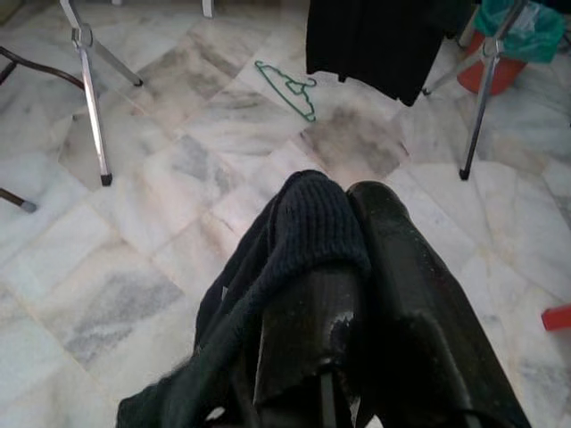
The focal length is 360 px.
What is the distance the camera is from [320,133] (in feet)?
3.825

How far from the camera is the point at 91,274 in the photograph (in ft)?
2.774

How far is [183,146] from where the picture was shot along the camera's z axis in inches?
42.69

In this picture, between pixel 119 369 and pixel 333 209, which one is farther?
pixel 119 369

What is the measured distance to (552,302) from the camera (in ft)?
2.978

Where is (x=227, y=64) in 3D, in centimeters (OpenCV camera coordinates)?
(-22.0, -52.7, 132.6)

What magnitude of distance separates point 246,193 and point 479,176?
72.1cm

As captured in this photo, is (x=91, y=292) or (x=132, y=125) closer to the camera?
(x=91, y=292)

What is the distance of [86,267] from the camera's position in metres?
0.852

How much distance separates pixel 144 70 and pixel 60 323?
878 millimetres

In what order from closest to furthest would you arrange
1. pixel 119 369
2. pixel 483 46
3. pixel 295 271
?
pixel 295 271 < pixel 119 369 < pixel 483 46

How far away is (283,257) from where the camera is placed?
0.062m

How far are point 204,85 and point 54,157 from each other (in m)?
0.522

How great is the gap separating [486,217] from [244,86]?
0.879 meters

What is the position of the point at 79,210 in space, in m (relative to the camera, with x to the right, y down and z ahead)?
(-0.535, 0.006, 0.930)

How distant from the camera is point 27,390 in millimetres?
708

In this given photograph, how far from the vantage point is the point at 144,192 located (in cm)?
98.1

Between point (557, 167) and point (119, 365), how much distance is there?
4.523ft

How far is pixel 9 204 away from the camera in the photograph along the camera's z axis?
92.2cm

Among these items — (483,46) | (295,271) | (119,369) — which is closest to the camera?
(295,271)

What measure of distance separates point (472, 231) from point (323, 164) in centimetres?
45.7

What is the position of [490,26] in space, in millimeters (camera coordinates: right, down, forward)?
(677, -608, 1209)

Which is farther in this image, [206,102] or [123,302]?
[206,102]
